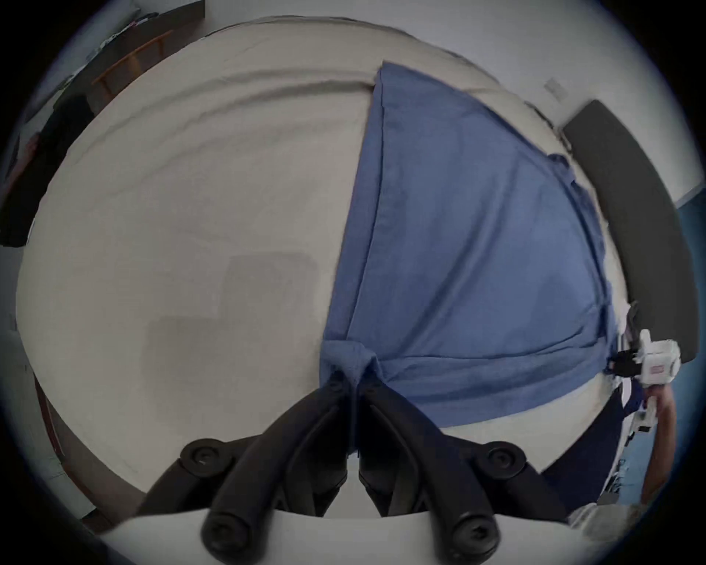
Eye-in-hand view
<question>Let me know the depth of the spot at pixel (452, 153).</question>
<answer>148 mm</answer>
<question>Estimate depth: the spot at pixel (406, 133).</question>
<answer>147 mm</answer>
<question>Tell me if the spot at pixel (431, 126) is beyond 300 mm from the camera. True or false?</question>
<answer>False</answer>
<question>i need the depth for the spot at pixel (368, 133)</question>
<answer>144 mm</answer>
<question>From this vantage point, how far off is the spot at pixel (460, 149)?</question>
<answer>150 mm</answer>
